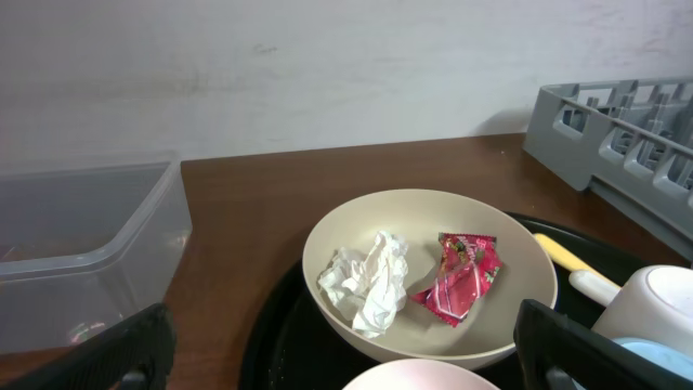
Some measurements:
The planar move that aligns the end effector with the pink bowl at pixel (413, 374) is 4.1 cm to the right and 12.3 cm down.
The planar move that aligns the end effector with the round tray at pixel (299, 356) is 3.6 cm to the left and 15.7 cm down.
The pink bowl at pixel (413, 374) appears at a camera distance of 21.7 cm.
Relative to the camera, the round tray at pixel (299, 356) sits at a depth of 26.9 cm.
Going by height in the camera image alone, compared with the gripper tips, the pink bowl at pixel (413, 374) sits lower.
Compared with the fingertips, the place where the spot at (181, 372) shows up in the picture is lower.
